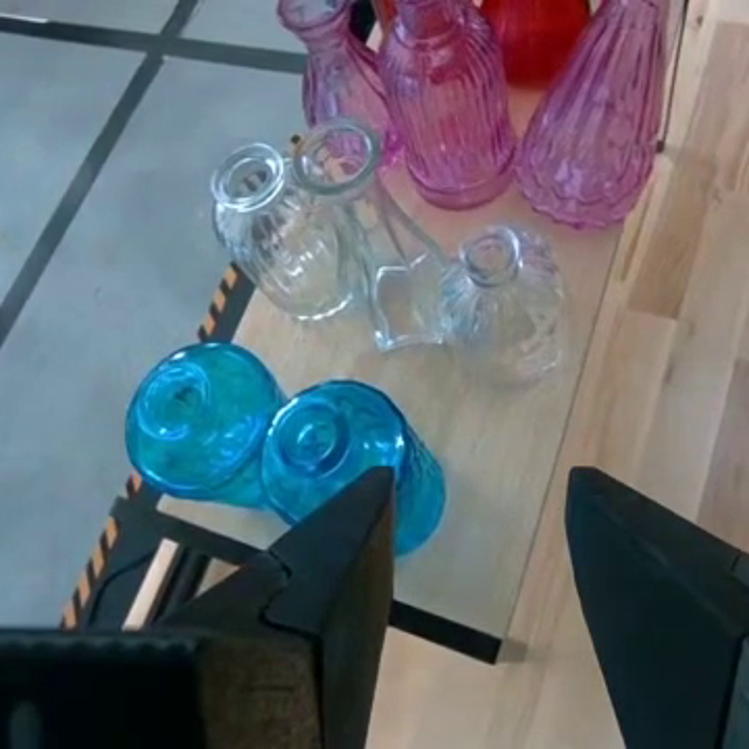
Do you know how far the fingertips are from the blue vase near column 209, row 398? 0.196 m.
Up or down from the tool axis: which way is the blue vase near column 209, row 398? Down.
